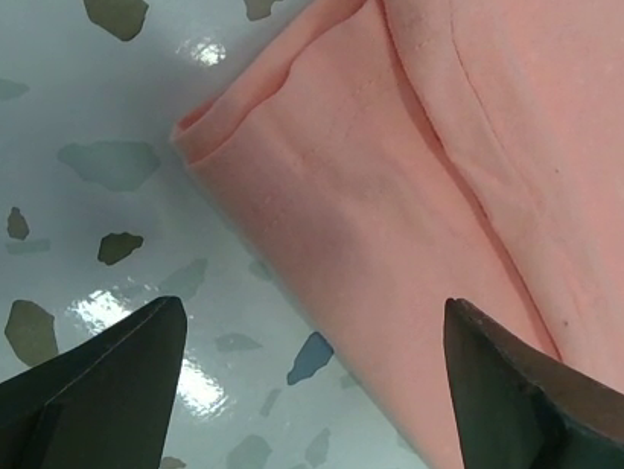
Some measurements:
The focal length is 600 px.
**does the gripper's pointing line pass within 5 cm of the pink cloth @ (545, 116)
Return a boolean.**
False

**The pink cloth — how far ahead of the fingertips along the approach axis? Report lengths in centimetres. Leave out the unit.**
8.1

